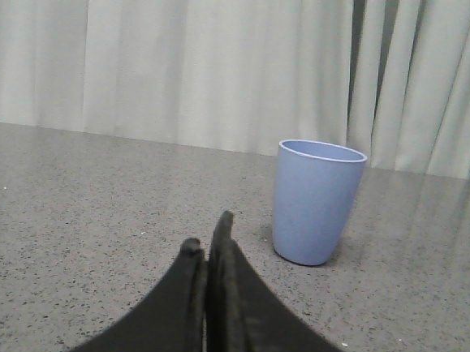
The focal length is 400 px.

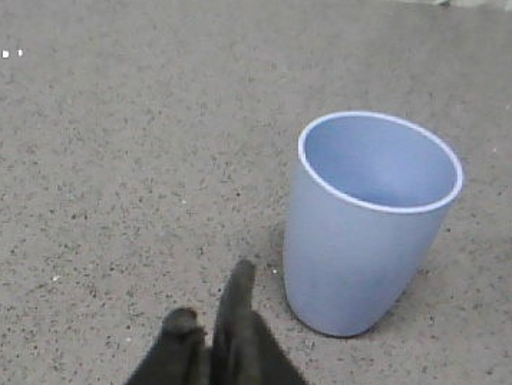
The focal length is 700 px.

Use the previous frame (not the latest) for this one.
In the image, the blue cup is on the right.
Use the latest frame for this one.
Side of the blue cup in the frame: right.
